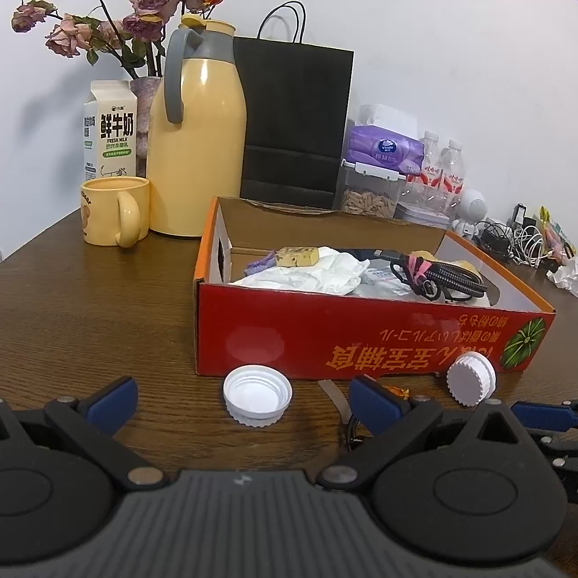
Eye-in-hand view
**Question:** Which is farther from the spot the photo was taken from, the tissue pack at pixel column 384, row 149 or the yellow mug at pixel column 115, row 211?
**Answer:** The tissue pack is further away.

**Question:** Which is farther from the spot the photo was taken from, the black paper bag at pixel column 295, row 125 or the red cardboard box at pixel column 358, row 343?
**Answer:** The black paper bag is further away.

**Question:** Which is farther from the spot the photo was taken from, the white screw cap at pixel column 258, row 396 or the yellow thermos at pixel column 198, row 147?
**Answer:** The yellow thermos is further away.

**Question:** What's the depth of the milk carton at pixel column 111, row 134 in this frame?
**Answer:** Roughly 44.8 centimeters from the viewpoint.

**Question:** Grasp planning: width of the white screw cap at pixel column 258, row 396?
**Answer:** Close to 4.1 centimeters.

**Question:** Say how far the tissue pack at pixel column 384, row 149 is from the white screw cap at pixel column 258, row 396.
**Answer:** Close to 48.5 centimeters.

